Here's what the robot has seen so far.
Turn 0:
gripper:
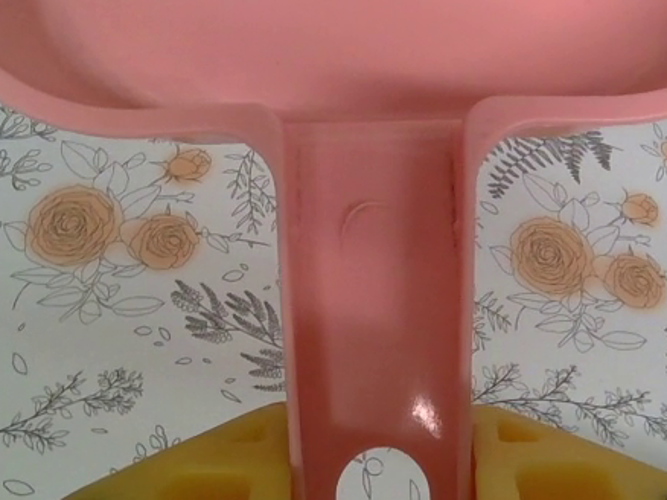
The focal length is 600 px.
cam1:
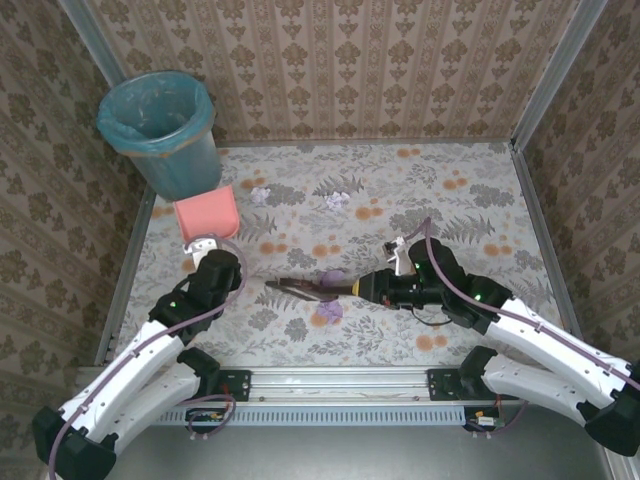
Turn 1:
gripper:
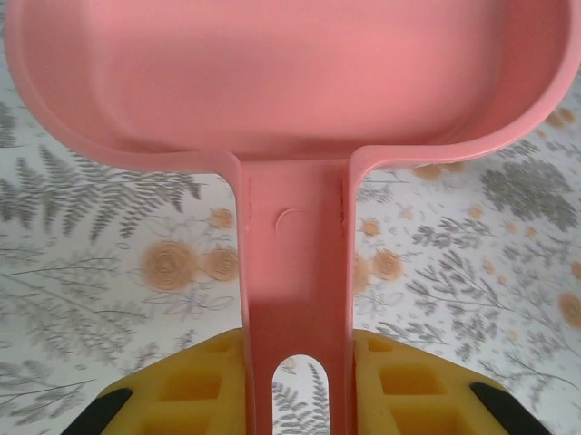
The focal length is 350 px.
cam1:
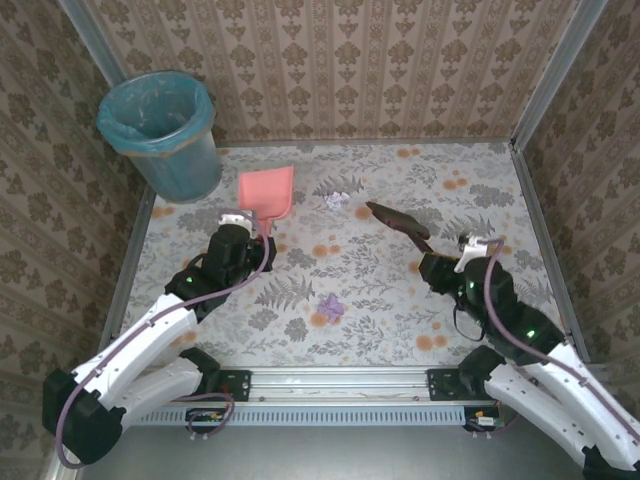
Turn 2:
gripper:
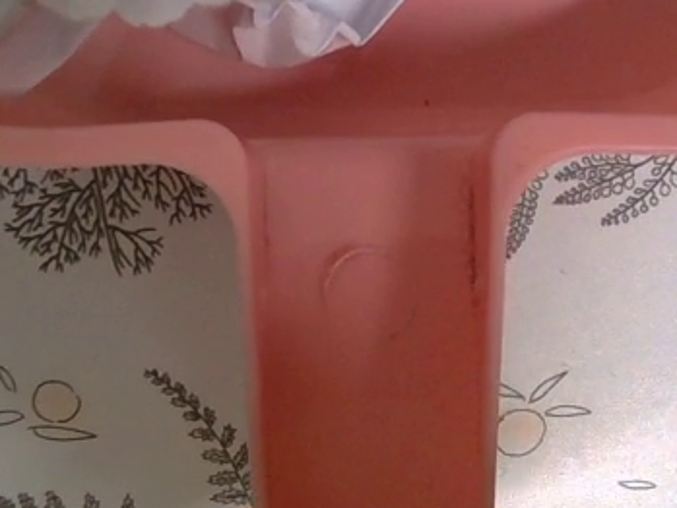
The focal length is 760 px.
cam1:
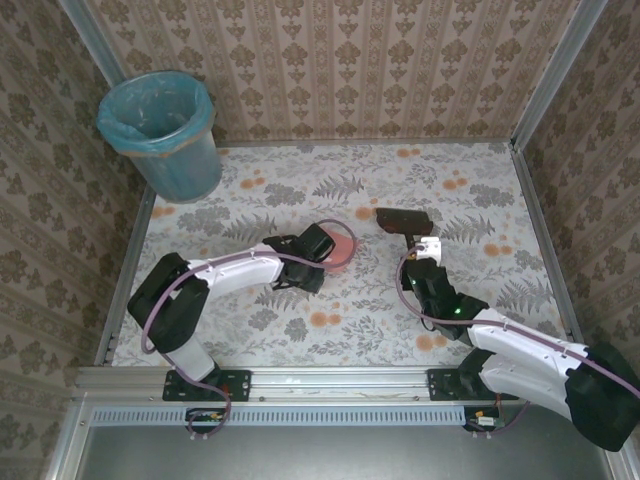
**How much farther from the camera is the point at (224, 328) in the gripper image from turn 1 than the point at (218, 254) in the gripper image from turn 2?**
14.3 cm

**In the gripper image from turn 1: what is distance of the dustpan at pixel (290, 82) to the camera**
11.0 cm

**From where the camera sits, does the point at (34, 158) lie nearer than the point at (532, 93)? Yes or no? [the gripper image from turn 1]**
No

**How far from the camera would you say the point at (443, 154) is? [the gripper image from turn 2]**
7.3 cm

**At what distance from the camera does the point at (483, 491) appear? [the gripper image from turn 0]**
7.2 cm

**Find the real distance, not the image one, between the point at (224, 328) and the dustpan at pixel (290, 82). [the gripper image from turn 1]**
20.0 cm

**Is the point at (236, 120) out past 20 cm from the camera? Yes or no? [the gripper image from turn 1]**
No

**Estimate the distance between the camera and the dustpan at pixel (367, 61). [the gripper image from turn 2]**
10.5 cm

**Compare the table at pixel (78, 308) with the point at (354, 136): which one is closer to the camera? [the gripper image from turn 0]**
The point at (354, 136)

